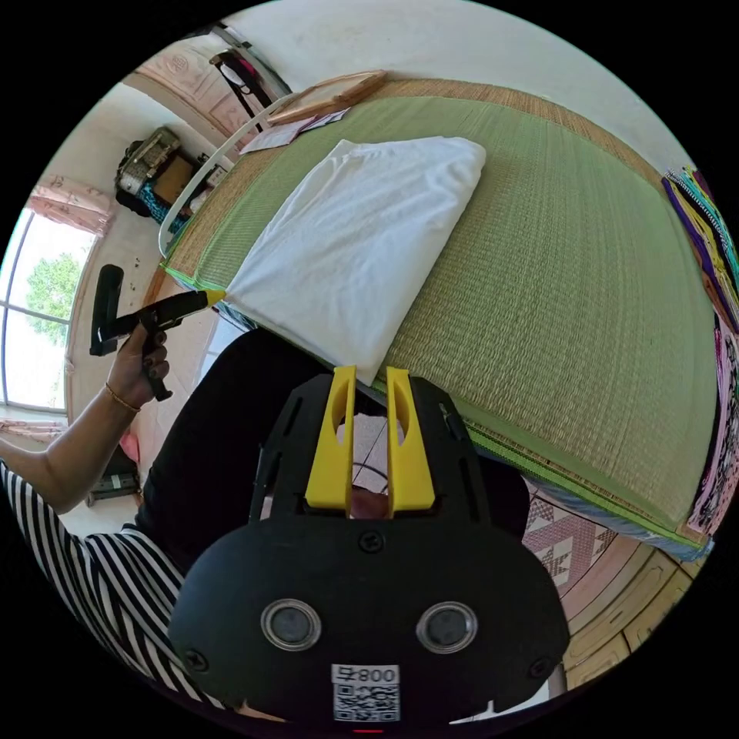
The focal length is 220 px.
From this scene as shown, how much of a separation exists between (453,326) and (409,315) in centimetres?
4.5

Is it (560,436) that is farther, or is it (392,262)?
(392,262)

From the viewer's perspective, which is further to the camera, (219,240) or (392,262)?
(219,240)

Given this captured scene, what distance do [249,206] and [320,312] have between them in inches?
14.04

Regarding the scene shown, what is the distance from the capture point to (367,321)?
0.206m

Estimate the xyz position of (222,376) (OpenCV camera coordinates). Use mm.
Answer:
(-182, -2, 228)

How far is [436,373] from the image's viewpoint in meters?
0.192

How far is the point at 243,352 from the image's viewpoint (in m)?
0.242

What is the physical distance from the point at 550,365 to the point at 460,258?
14.3cm

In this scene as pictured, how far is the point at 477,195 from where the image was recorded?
206 mm

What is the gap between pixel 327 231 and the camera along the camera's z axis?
239 millimetres

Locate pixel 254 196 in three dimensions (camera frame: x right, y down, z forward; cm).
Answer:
(-24.8, -38.2, 32.2)

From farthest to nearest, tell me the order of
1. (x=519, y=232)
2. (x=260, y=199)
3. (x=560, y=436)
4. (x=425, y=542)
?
(x=260, y=199), (x=519, y=232), (x=560, y=436), (x=425, y=542)

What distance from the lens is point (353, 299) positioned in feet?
0.701

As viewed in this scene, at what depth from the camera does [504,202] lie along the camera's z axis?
194mm

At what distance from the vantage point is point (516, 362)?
0.172 metres

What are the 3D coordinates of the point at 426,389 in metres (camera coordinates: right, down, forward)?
(0.026, 0.006, 0.101)

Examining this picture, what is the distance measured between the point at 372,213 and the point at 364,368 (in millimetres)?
197

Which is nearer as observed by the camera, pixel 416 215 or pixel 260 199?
pixel 416 215

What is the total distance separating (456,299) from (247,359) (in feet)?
0.798

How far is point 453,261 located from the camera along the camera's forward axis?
206 millimetres

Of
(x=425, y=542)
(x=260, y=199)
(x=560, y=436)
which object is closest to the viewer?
(x=425, y=542)

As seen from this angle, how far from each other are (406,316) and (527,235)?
18.5 cm
